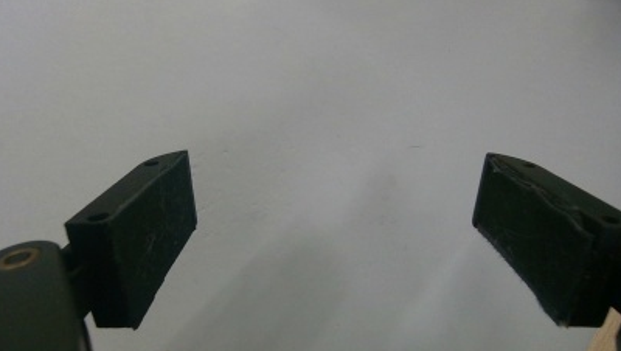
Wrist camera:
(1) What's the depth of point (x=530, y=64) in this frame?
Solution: Around 0.199m.
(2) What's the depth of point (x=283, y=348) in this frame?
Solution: Around 0.122m.
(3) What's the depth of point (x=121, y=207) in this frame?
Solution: Around 0.070m.
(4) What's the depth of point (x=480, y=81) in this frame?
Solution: Around 0.191m.
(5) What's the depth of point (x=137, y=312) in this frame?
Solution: Around 0.074m.
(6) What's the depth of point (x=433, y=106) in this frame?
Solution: Around 0.181m.
